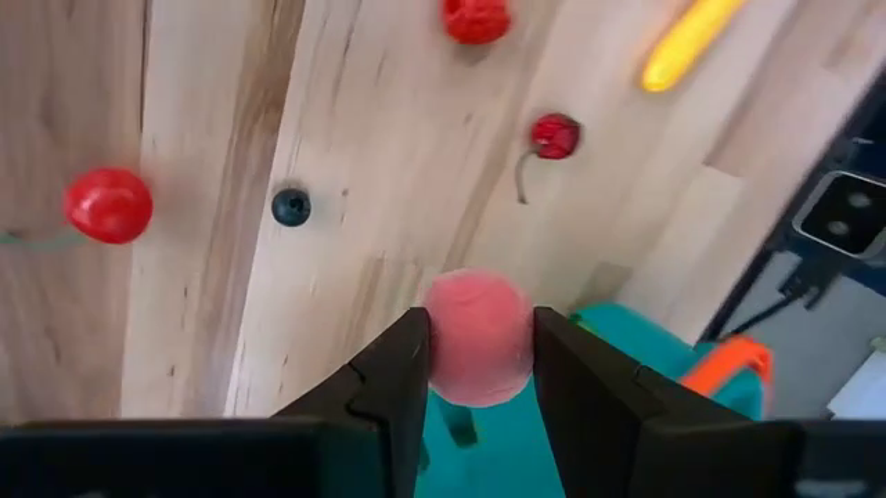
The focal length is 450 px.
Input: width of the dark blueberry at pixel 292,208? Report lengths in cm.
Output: Approximately 1.5 centimetres
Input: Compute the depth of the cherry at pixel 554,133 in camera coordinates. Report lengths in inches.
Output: Approximately 7.7 inches
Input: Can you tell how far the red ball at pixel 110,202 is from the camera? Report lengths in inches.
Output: Approximately 5.8 inches
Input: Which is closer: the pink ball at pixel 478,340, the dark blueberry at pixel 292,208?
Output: The pink ball
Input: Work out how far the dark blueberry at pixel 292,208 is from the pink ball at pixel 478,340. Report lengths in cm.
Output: Approximately 10.8 centimetres
